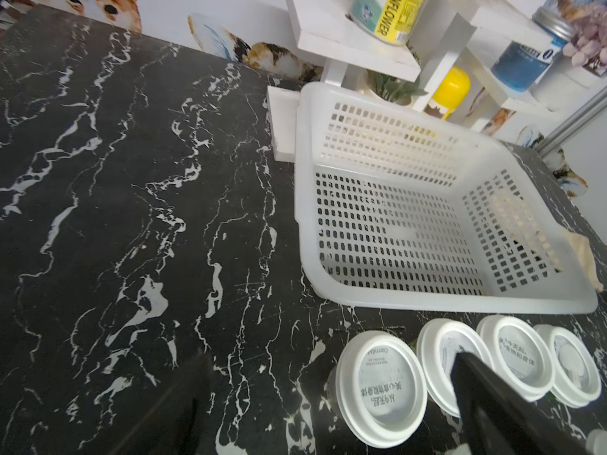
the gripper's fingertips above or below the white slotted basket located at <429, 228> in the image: Below.
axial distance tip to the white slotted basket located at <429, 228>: 28.8 cm.
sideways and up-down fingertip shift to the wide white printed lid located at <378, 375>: Right 3.5 cm, down 10.3 cm.
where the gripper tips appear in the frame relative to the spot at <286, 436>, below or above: Above.
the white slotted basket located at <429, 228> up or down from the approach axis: Down.
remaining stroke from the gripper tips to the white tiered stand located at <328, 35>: 25.3 cm.
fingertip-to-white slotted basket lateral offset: Right 14.9 cm.
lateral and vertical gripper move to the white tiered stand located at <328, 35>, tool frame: Left 0.6 cm, up 13.0 cm.
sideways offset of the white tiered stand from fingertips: Left 0.6 cm.
